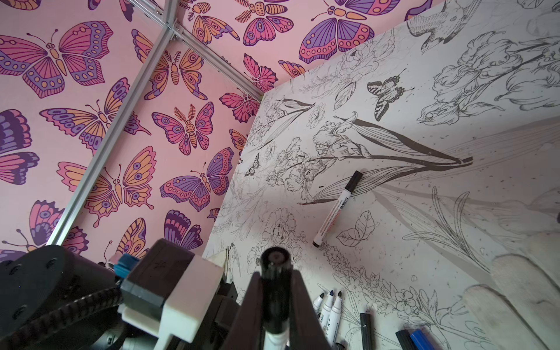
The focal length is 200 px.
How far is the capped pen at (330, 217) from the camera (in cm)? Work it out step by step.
True span ≈ 13.6 cm
Edges: (314, 245), (359, 171)
Span in the image = √((359 − 314)² + (245 − 171)²) = 87 px
Depth = focal length × true span / span in the image = 200 × 13.6 / 87 = 31.3 cm
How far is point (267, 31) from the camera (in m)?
0.550
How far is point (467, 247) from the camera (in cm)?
20.3
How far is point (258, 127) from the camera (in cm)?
72.2
